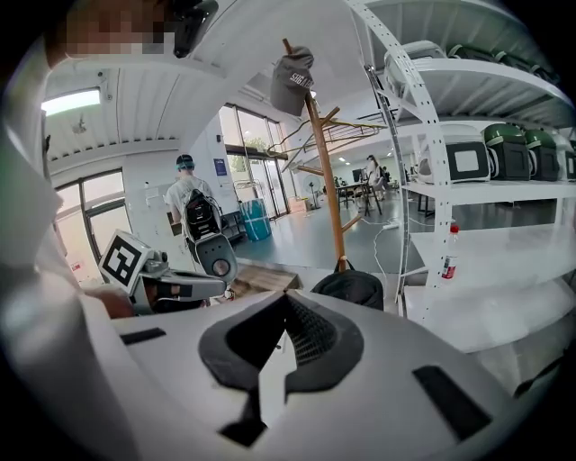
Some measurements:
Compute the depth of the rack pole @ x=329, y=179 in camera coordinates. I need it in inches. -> 17.1in
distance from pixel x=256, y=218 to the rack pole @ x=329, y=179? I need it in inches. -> 101.9in
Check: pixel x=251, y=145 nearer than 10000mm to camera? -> Yes
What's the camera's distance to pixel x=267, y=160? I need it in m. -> 4.701m
